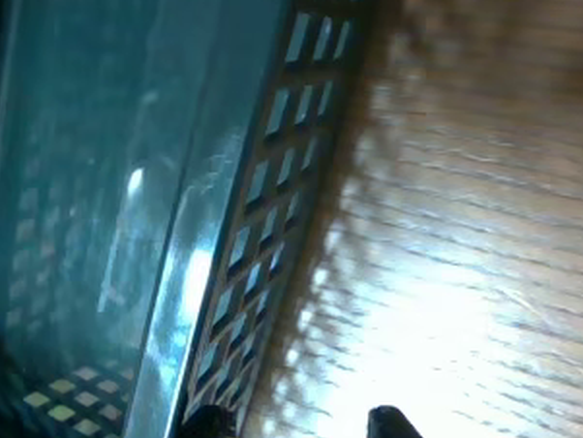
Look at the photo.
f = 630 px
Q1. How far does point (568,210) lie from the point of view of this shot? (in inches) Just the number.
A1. 5.6

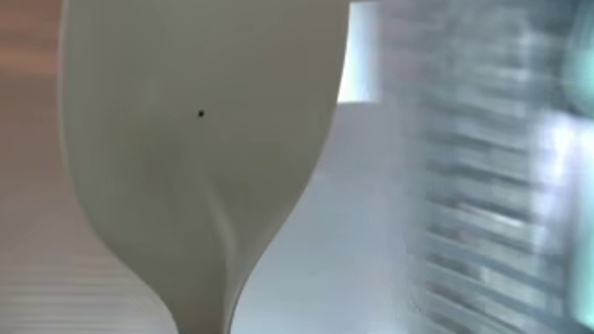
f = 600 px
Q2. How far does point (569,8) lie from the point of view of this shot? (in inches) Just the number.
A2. 12.2

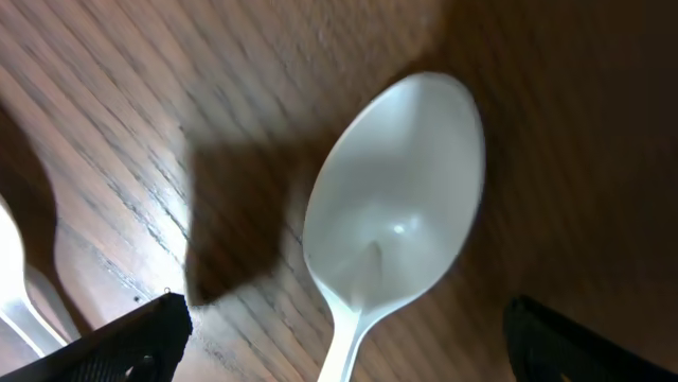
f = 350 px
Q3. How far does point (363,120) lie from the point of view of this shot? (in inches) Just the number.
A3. 3.1

